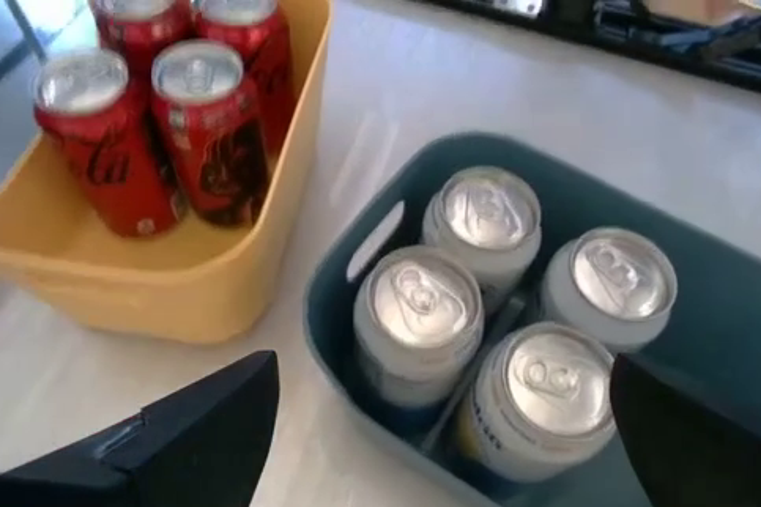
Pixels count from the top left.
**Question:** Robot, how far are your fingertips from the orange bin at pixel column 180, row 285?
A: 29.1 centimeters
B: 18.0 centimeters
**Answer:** B

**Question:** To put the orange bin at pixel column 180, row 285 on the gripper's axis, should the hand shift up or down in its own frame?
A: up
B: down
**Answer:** B

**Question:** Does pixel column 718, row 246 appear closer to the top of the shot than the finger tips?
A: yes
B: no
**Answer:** A

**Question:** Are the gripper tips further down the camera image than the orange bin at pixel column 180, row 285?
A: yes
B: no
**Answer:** A

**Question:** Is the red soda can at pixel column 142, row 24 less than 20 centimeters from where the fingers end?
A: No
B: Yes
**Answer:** A

